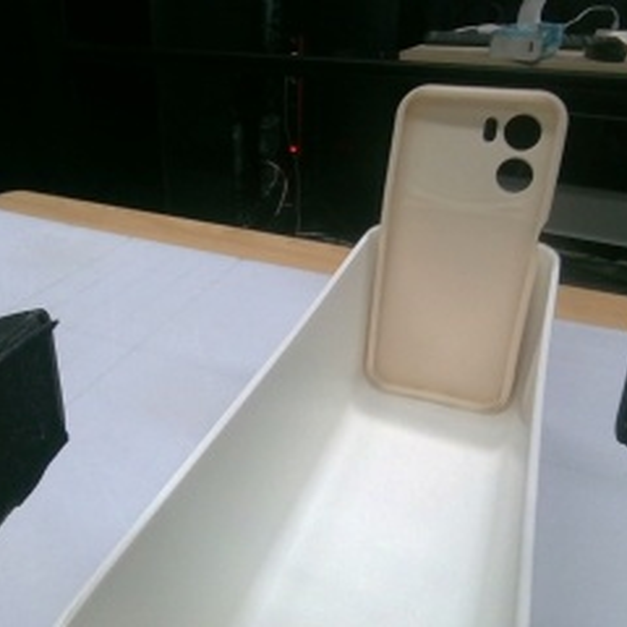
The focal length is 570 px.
### Which way must the camera pan, right or left, for the cream phone case seen at column 463, row 249 to leave the frame without ever passing the middle?
left

### If the cream phone case seen at column 463, row 249 were slid straight up to the top edge of the photo, would it still be in the right half?
yes

